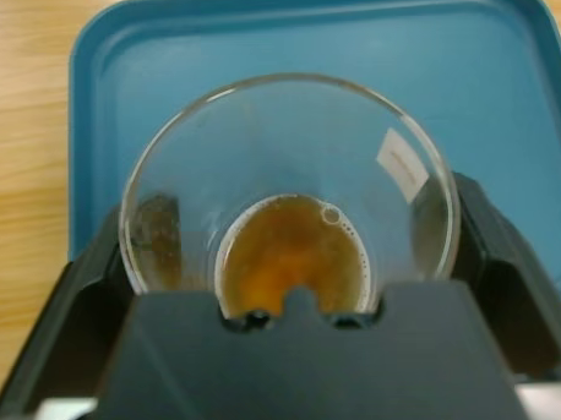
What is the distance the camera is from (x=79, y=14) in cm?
19.2

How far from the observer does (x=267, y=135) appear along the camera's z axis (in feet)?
0.36

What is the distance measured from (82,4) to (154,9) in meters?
0.04

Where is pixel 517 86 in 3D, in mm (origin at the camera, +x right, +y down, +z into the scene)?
(119, -62, 180)

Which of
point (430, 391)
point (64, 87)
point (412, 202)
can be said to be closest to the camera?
point (430, 391)

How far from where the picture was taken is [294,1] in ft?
0.61

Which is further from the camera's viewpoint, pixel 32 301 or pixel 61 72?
pixel 61 72

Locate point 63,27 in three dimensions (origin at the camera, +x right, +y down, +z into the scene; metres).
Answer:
(-0.112, -0.094, 0.190)

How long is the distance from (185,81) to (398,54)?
0.11m

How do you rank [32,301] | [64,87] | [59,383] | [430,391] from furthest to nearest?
[64,87] → [32,301] → [59,383] → [430,391]

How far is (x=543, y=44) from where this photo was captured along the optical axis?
18.3 cm

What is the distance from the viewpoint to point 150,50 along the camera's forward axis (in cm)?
18.5

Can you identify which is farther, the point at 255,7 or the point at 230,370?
the point at 255,7

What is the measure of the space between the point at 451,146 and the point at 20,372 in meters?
0.18

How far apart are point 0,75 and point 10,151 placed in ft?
0.14

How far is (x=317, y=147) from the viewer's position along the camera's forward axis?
0.11m

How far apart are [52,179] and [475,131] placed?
202 mm

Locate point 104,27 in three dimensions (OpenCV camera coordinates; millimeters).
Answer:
(-86, -89, 180)

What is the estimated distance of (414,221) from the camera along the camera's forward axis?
9.6 centimetres

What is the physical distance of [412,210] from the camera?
96 millimetres

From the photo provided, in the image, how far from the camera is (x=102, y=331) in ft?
0.28

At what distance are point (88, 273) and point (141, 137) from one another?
0.11 m

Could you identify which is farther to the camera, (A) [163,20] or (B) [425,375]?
(A) [163,20]
